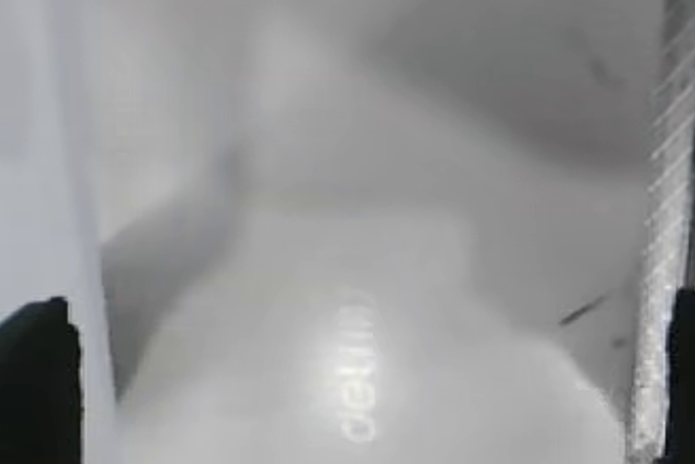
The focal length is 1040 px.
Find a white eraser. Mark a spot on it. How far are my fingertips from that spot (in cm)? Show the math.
Where the fingertips would meet: at (367, 363), depth ≈ 12.1 cm
White eraser: at (373, 208), depth ≈ 11.0 cm
Forward = object depth − fingertip depth = 11.0 − 12.1 = -1.1 cm
Right of the fingertips ≈ 0.1 cm
Down from the fingertips ≈ -1.9 cm
Distance = √(forward² + right² + down²) = √((-1.1)² + 0.1² + (-1.9)²) = 2.2 cm
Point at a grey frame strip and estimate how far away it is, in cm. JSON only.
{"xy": [683, 121], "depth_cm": 13.5}
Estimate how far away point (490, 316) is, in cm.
11.3
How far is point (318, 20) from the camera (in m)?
0.106
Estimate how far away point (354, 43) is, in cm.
10.6
